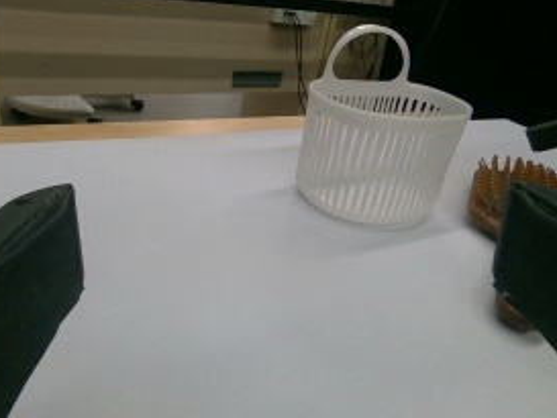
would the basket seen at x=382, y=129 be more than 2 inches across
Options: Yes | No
Yes
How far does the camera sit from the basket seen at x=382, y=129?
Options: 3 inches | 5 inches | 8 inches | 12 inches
12 inches
